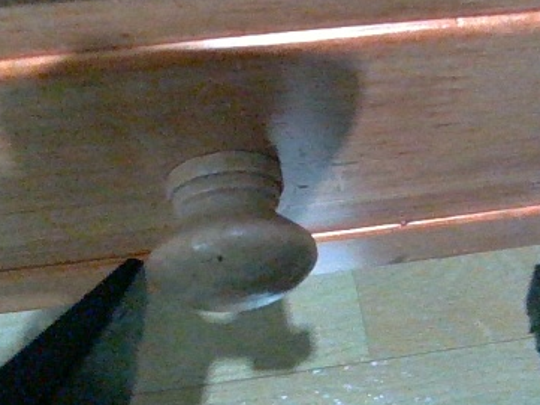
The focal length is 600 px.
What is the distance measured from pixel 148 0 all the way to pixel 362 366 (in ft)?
1.214

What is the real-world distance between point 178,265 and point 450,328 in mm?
361

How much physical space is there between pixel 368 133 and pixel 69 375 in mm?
52

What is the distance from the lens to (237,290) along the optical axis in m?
0.086

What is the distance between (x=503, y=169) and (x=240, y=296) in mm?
57

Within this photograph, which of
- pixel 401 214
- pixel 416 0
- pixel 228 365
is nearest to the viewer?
pixel 416 0

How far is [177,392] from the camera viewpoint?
15.41 inches

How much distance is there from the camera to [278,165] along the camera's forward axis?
93 mm

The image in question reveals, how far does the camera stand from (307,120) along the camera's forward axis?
8.2 centimetres

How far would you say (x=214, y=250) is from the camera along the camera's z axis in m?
0.080

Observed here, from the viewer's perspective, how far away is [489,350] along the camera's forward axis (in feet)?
1.324

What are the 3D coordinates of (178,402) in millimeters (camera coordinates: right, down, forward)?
(-58, 127, 389)

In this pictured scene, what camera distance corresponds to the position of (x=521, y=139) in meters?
0.097

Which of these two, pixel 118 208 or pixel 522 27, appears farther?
pixel 118 208

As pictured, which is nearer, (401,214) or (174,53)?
(174,53)

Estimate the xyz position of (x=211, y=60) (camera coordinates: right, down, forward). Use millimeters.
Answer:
(-7, -16, 68)

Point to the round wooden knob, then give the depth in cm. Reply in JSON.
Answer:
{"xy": [234, 241], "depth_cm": 8.0}

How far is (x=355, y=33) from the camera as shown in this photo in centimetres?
6.7
